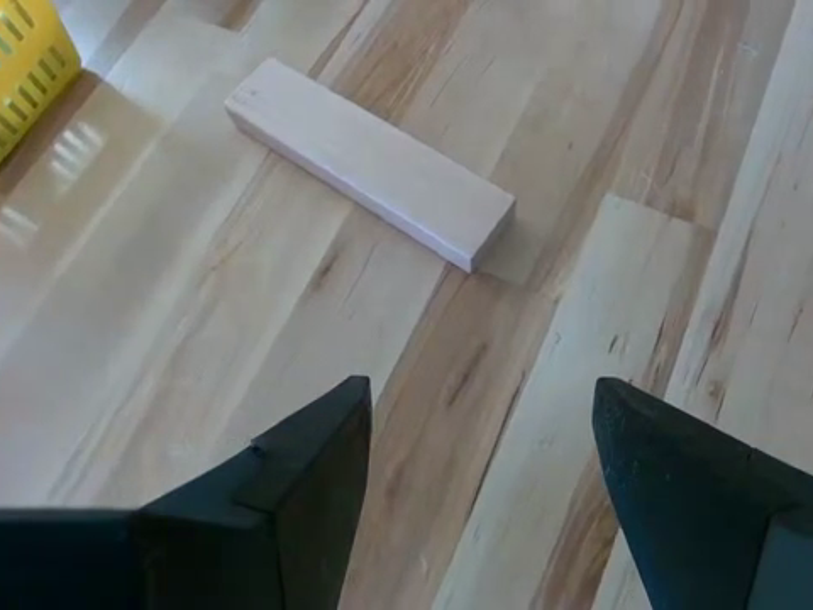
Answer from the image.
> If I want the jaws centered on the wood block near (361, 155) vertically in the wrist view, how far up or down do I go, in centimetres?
4.0 cm up
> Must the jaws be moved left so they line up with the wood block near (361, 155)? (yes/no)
yes
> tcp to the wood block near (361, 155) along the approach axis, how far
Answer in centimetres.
approx. 12.0 cm
